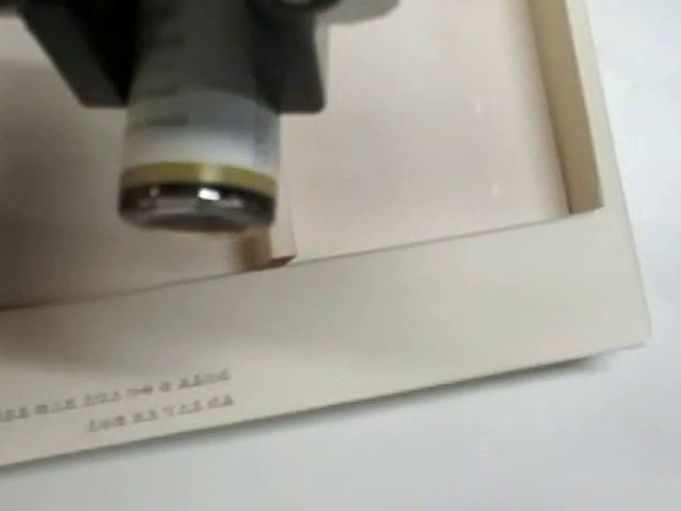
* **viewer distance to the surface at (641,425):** 30 cm
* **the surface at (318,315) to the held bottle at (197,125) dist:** 12 cm
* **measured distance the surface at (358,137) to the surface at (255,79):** 14 cm
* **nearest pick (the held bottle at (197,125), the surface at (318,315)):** The held bottle at (197,125)
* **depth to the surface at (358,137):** 30 cm
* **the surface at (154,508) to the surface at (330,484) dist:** 5 cm
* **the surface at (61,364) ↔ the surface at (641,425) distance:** 15 cm
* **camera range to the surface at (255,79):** 16 cm
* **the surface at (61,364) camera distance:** 26 cm
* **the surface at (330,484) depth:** 29 cm
